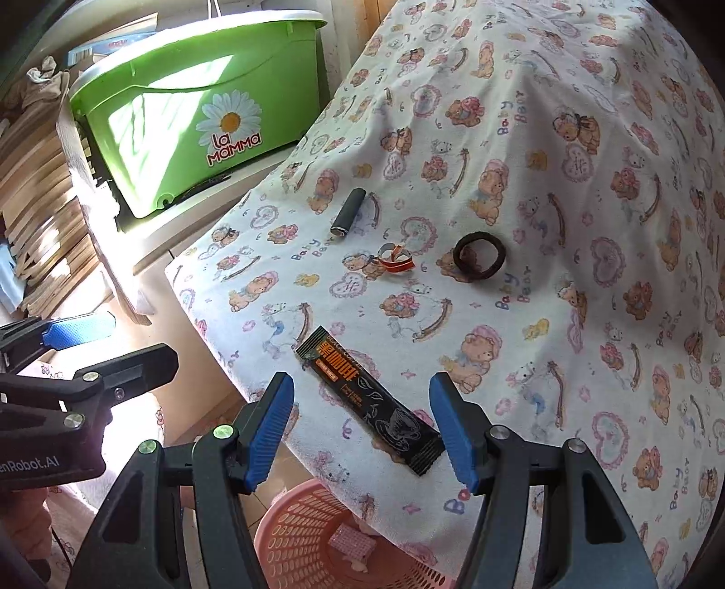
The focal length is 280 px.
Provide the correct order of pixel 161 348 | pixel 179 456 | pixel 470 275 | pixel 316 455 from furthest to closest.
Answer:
pixel 470 275, pixel 316 455, pixel 161 348, pixel 179 456

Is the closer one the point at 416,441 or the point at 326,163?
the point at 416,441

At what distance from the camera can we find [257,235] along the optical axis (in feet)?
0.88

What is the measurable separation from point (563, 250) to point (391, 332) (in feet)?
0.47

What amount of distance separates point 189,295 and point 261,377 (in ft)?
0.41

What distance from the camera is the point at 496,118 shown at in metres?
0.15

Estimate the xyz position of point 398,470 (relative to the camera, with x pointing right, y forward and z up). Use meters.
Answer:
(0.017, 0.113, -0.077)

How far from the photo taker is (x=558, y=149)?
0.451ft

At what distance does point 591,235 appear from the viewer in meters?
0.15

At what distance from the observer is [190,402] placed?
0.47 m

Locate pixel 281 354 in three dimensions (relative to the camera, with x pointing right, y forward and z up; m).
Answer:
(-0.050, 0.166, -0.030)

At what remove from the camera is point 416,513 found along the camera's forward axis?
9.7cm

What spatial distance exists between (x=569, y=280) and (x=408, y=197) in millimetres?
149

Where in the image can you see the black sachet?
[369, 400]

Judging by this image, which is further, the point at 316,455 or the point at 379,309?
the point at 379,309

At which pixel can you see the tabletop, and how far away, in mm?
(566,362), 128 mm

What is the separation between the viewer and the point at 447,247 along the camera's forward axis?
209 mm

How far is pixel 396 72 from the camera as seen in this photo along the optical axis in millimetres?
228

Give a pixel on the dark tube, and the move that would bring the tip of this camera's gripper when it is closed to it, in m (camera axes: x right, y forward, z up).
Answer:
(347,211), offset (-0.014, 0.111, 0.120)

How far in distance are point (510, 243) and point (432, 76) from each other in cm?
17.6
